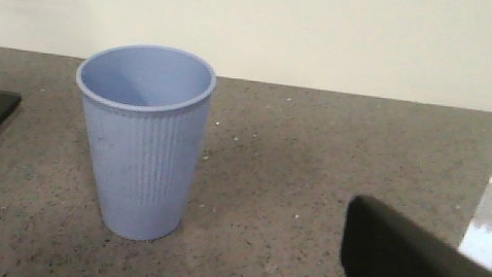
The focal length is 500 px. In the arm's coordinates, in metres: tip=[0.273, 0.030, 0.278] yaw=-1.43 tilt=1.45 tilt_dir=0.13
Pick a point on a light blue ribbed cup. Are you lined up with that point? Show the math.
Light blue ribbed cup: pixel (146, 93)
Where the gripper would land if lowered straight down: below the image
Offset right in the image: about -0.014 m
Offset up in the image: about 0.215 m
Image right, in the arm's axes = (cos(yaw), sin(yaw)) = (cos(-1.43), sin(-1.43)) = (0.140, -0.990)
Image up, in the arm's axes = (-sin(yaw), cos(yaw)) = (0.990, 0.140)
Move = offset right * image right + offset up * image up = -0.014 * (0.140, -0.990) + 0.215 * (0.990, 0.140) = (0.211, 0.044) m
New position = tip + move = (0.273, 0.030) + (0.211, 0.044) = (0.484, 0.074) m
Distance to move = sqrt(0.211^2 + 0.044^2) = 0.216 m
Lined up (within 0.02 m)? 0.216 >= 0.02, so no
